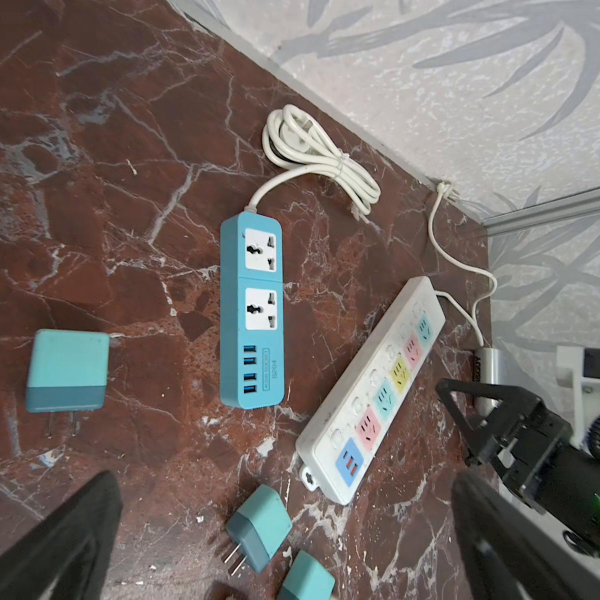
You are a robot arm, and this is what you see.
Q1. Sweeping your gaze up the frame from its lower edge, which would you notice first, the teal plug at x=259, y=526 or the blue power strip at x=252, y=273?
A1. the teal plug

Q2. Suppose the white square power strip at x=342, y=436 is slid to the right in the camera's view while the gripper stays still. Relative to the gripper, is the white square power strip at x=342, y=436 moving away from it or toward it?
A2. away from it

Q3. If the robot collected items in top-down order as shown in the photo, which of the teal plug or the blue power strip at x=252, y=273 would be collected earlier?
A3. the blue power strip

